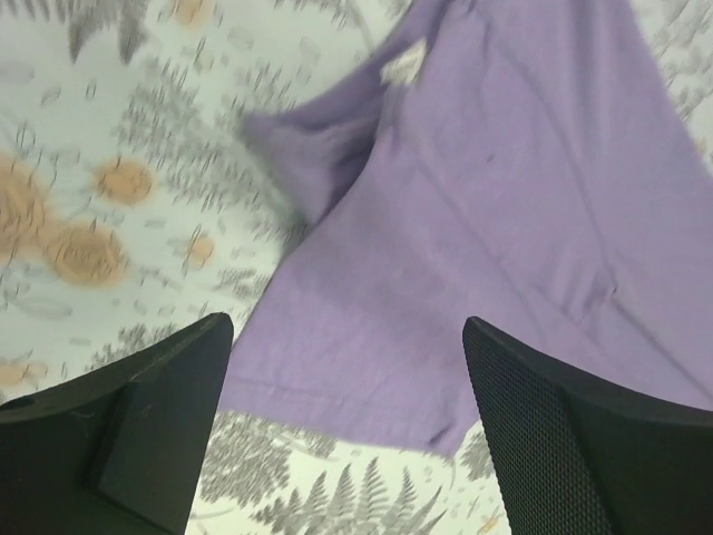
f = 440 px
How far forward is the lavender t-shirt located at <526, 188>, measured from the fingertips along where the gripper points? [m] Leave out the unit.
0.131
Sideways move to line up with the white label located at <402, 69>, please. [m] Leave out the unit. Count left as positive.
-0.028
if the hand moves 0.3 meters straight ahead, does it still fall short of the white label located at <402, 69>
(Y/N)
N
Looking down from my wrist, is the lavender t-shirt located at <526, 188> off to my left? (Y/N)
N
